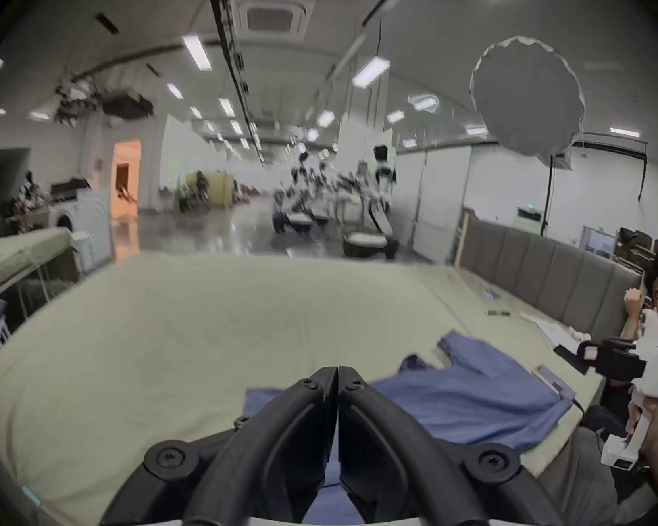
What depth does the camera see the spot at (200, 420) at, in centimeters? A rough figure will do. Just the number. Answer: 24
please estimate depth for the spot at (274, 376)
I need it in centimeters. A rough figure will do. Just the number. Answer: 35
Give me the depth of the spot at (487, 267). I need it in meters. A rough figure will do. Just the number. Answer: 1.12
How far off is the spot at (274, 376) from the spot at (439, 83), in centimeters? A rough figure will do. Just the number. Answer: 871
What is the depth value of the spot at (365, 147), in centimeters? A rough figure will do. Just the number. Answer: 579
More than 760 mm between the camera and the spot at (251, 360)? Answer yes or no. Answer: No.
